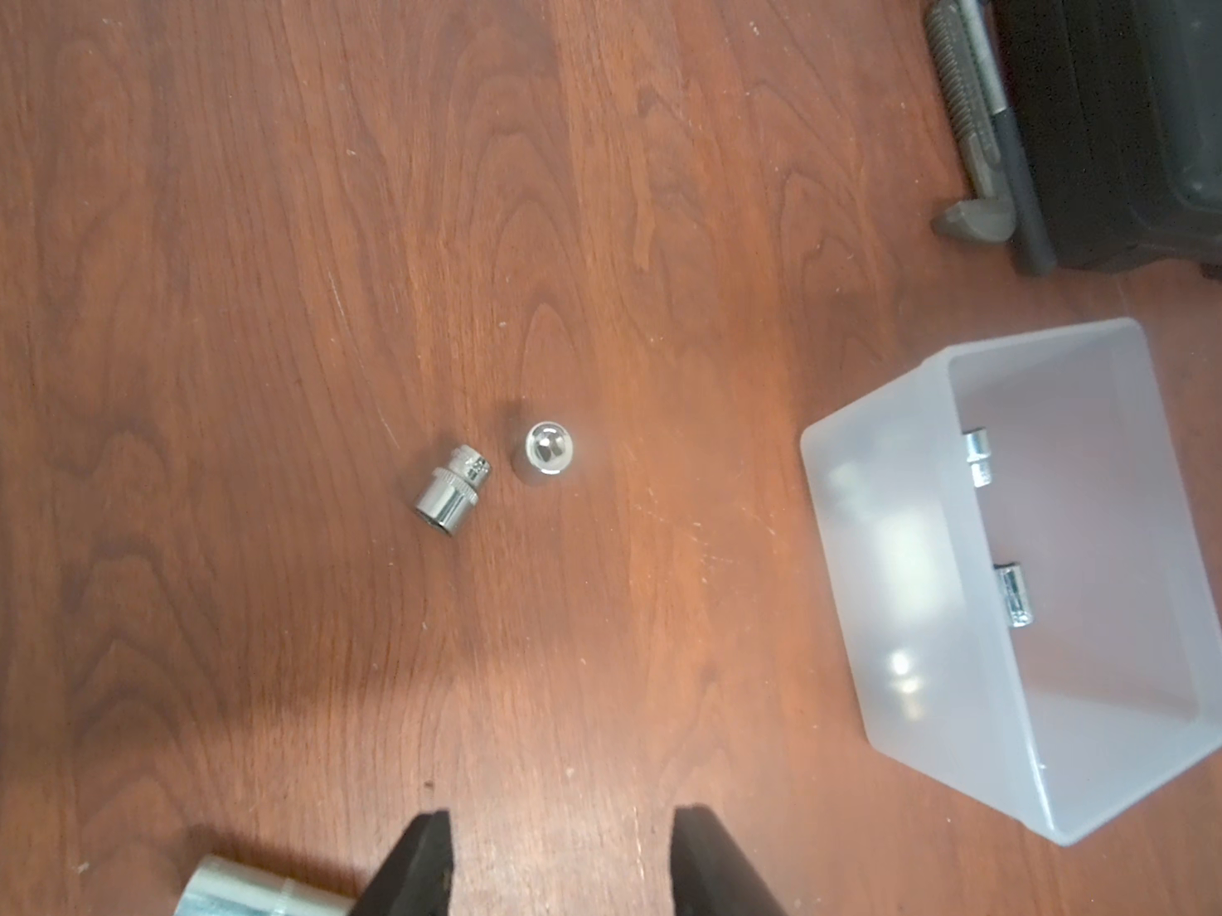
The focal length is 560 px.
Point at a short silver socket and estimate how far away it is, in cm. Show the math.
Location: (448, 499)
Opposite edges: (431, 523), (477, 452)
Size in the image = sqrt((477 - 431)**2 + (523 - 452)**2) = 85 px
Actual size ~ 2.6 cm
Depth = focal length * actual size / size in the image = 560 * 2.6 / 85 = 17.1 cm
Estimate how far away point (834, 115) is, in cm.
27.1
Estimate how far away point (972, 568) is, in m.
0.171
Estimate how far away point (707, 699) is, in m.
0.213
